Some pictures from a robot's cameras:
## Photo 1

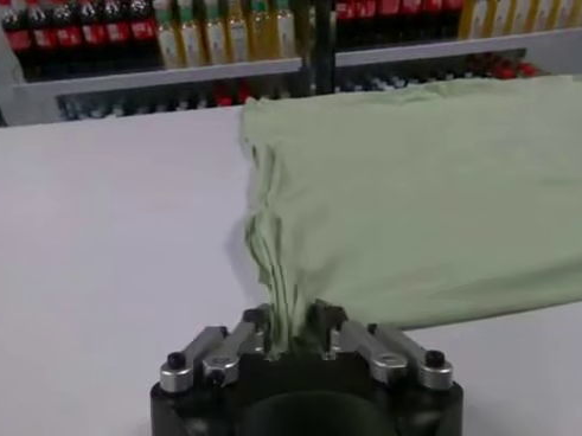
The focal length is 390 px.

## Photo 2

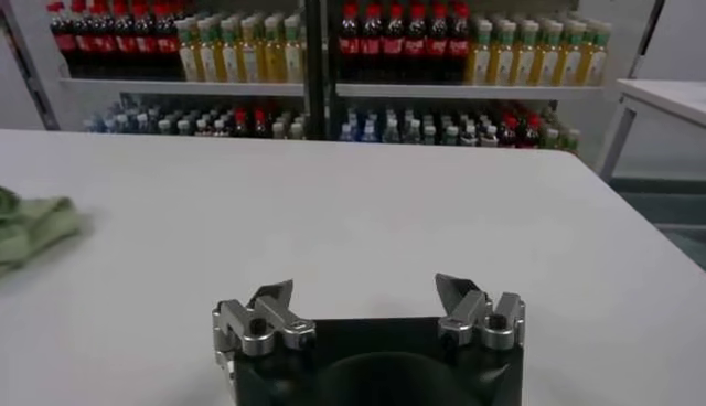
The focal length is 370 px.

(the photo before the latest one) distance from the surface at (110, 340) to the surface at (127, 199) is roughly 15.7 cm
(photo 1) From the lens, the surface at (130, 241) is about 30.2 cm away.
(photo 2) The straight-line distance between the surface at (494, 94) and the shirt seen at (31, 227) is 119.4 cm.
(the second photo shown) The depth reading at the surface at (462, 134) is 130.3 cm.
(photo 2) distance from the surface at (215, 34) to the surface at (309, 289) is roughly 118.8 cm
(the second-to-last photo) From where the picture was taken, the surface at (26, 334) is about 23.2 cm away.
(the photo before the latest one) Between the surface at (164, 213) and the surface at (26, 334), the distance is 13.8 cm.
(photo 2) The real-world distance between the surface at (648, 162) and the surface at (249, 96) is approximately 208.0 cm.
